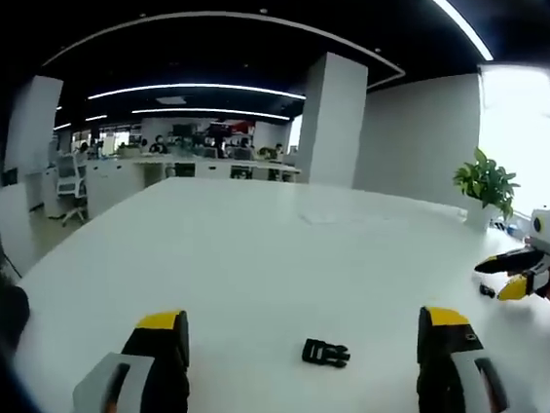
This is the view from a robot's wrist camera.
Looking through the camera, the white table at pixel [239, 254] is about 249 millimeters away.
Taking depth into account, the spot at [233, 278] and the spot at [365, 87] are 3275 millimeters apart.
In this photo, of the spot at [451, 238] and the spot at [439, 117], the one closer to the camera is the spot at [451, 238].
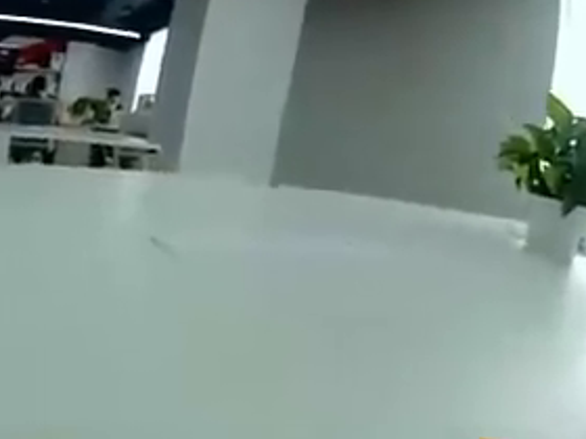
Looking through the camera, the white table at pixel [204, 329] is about 238 millimeters away.
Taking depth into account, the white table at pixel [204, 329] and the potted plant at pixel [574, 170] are 927 millimeters apart.
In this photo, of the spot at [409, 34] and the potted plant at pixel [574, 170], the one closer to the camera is the potted plant at pixel [574, 170].
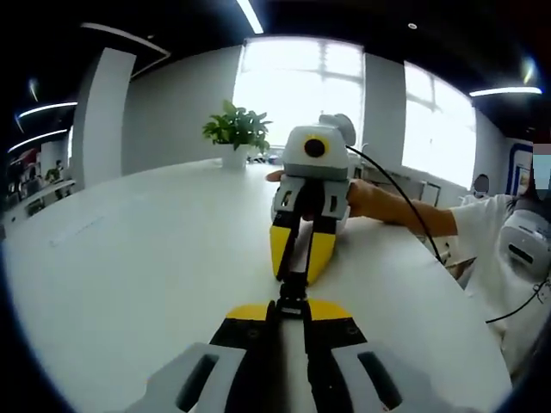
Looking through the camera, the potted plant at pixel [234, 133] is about 803 millimeters away.
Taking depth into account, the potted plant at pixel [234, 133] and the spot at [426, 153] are 2579 millimeters apart.
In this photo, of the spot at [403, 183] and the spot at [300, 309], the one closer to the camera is the spot at [300, 309].
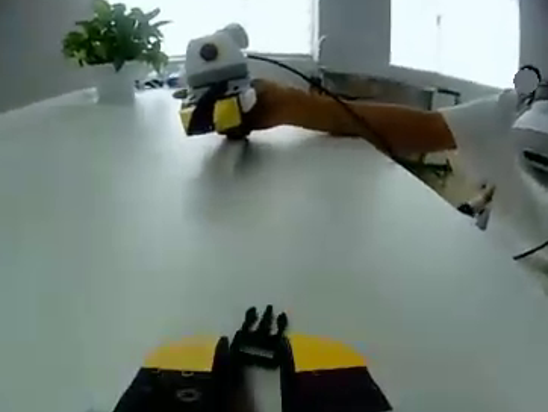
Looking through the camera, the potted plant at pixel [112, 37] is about 804 millimeters away.
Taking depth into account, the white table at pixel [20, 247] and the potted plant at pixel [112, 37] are 906 millimeters apart.
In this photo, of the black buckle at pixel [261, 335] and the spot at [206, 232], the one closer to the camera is the black buckle at pixel [261, 335].
